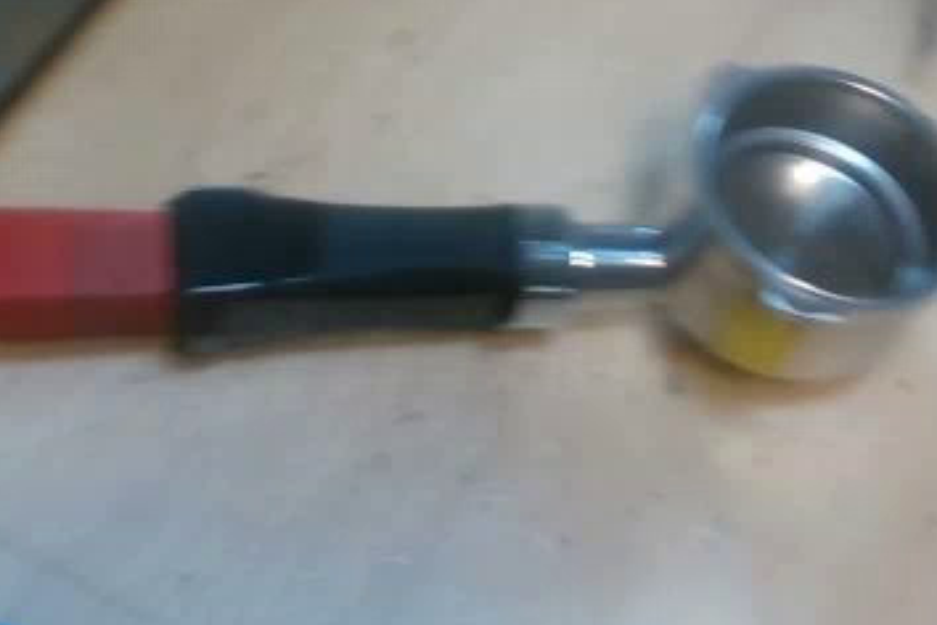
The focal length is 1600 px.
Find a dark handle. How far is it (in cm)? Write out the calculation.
Position in the image: (271, 268)
Edges: (178, 272), (516, 258)
Size in the image = sqrt((516 - 178)^2 + (272 - 258)^2) = 338 px
Actual size ≈ 6.7 cm
Depth = focal length * actual size / size in the image = 1600 * 6.7 / 338 = 31.7 cm
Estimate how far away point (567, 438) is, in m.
0.325
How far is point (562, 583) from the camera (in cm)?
30.9
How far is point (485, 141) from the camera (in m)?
0.361
